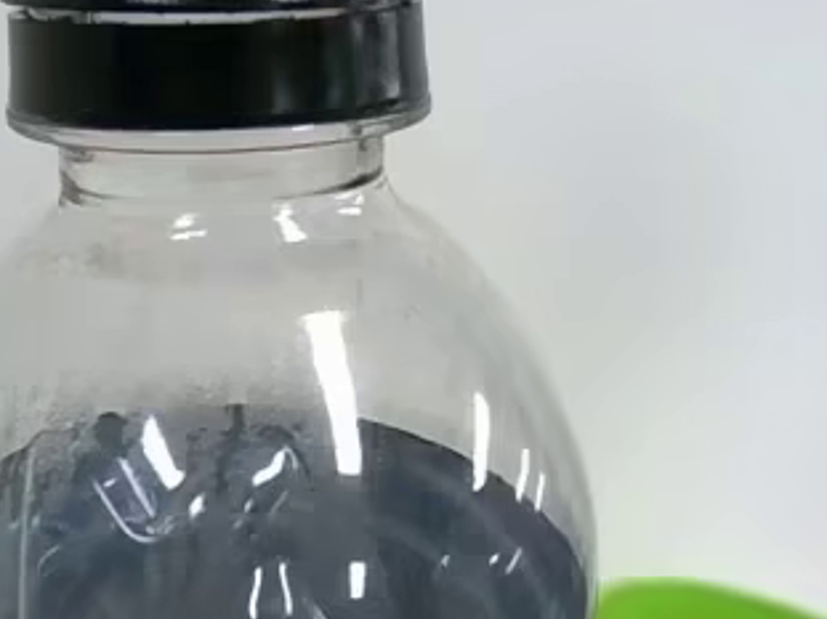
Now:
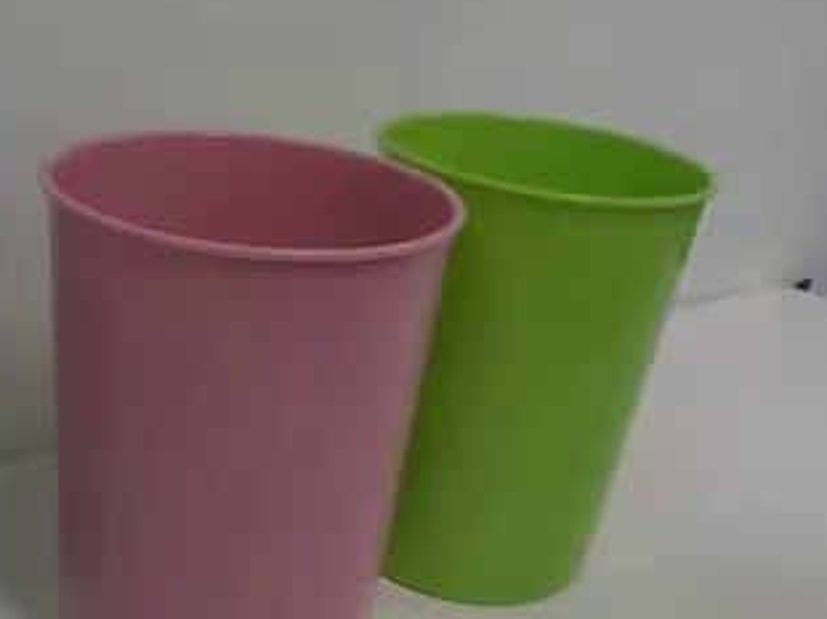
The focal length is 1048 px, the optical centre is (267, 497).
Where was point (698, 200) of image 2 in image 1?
out of view
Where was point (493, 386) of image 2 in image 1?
out of view
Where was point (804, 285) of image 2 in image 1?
out of view
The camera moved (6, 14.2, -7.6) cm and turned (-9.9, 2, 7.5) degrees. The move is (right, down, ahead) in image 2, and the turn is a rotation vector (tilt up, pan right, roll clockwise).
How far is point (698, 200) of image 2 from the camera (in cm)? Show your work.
Match in image 1: out of view, so can't triangulate
Depth by eye ≈ 46.3 cm
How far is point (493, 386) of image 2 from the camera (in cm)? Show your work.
Match in image 1: out of view, so can't triangulate
Depth by eye ≈ 49.4 cm
